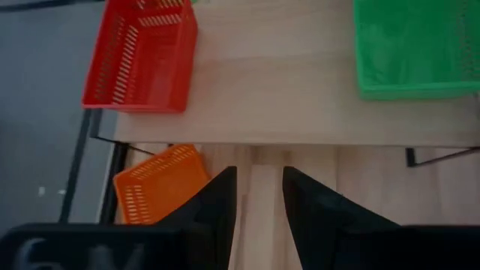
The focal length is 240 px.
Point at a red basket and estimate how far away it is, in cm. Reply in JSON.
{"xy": [142, 63], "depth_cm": 32.1}
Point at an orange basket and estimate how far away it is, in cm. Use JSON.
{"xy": [157, 186], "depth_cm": 44.1}
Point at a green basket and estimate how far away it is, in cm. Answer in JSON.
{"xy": [417, 37], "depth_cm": 25.2}
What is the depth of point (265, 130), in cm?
26.9
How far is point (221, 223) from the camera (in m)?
0.064
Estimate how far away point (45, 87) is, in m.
1.789
